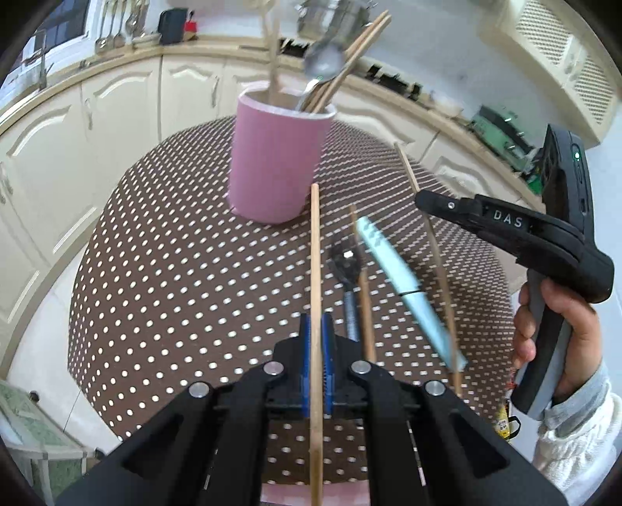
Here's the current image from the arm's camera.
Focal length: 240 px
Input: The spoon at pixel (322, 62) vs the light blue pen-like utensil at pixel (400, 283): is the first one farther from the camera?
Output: no
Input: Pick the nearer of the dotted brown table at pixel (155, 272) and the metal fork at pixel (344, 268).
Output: dotted brown table
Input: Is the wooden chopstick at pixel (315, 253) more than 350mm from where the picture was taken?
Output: no
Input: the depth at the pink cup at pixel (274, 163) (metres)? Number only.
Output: 0.176
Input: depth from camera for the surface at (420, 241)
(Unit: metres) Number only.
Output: 0.279
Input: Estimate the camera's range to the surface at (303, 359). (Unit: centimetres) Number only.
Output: 8.3
